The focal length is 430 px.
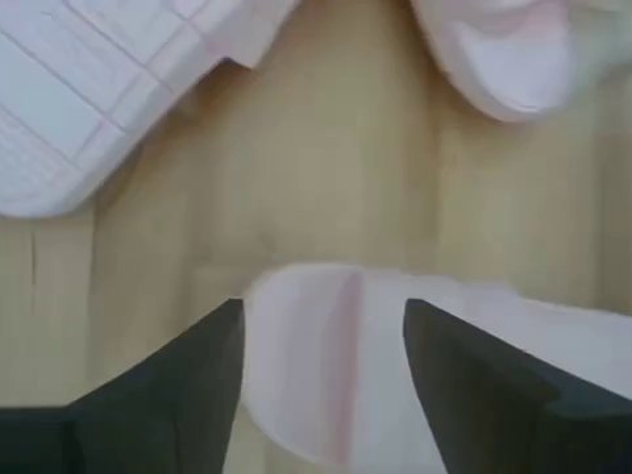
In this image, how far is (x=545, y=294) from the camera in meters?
0.267

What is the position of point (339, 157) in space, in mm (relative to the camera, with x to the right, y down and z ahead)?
(12, -44, 240)

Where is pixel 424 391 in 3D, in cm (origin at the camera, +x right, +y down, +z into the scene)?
(2.4, 3.4, 9.5)

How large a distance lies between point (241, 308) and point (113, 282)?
0.437 ft

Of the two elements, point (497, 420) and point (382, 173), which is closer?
point (497, 420)

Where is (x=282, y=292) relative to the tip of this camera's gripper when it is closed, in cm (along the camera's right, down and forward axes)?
(-2.0, 0.8, 10.0)

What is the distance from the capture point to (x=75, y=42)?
0.164 meters

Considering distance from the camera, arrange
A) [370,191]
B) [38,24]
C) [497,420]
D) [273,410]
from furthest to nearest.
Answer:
[370,191]
[273,410]
[38,24]
[497,420]

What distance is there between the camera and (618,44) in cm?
29.9

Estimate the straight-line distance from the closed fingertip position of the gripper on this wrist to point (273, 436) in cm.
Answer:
12.2

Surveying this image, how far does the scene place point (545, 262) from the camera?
0.269 m

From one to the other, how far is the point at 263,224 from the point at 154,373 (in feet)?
0.535

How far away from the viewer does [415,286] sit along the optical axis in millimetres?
197

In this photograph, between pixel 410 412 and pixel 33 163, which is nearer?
pixel 33 163

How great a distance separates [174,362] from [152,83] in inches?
5.51

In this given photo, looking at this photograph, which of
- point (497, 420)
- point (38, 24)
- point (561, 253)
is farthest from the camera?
point (561, 253)

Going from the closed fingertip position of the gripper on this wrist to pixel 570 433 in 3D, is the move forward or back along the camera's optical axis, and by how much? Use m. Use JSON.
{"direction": "back", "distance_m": 0.054}

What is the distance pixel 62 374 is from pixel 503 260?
247 millimetres

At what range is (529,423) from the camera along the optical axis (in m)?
0.063

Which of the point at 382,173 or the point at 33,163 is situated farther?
the point at 382,173

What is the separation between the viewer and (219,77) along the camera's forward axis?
0.743 ft

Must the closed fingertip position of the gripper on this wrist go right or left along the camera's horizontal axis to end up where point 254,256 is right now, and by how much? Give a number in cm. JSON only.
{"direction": "left", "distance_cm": 3.5}

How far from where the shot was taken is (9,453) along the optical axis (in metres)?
0.034

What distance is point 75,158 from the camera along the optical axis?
17.3 cm

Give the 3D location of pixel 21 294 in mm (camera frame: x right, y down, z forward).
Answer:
(-140, 27, 193)

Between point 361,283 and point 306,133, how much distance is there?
0.091 metres

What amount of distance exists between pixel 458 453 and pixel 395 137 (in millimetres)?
195
